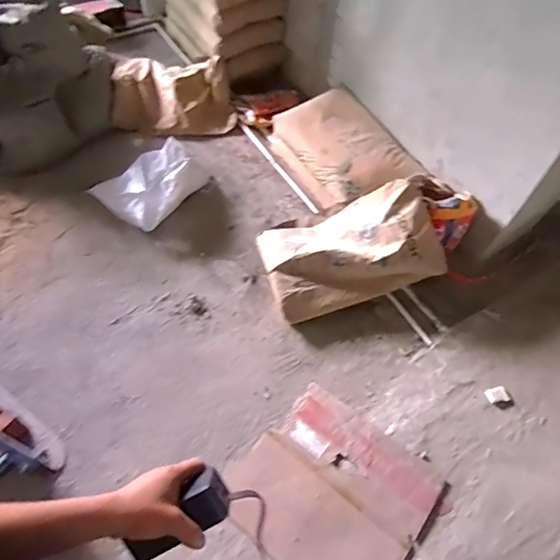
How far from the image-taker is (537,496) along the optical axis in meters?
1.427

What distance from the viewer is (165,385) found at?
1.590m

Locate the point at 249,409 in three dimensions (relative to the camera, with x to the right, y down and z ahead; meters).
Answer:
(-0.106, 0.446, 1.567)

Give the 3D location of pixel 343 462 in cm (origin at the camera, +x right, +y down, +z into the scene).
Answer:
(20.4, 58.9, 147.5)

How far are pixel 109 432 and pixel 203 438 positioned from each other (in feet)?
1.008

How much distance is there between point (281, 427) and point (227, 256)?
0.738 metres

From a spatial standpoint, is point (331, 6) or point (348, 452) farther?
point (331, 6)

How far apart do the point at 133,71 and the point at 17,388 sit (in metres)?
1.634

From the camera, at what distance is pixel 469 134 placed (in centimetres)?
177.5

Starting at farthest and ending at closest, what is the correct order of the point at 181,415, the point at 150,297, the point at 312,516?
the point at 150,297, the point at 181,415, the point at 312,516

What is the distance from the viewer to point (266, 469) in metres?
1.458

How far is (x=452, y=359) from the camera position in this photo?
167.6cm

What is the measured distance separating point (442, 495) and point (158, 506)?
119.9 centimetres

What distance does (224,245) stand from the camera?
6.392ft

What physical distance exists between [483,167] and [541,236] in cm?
53.0

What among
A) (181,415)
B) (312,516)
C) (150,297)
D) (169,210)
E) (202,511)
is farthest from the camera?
(169,210)

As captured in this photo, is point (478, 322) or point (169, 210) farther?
point (169, 210)

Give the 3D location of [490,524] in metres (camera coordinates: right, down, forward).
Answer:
(0.638, 0.742, 1.384)

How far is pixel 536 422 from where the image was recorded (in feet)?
5.151

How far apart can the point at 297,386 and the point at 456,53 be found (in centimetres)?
138.4

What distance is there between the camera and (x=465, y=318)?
5.848ft

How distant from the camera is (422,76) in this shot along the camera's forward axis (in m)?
1.882

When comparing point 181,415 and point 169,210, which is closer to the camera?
point 181,415
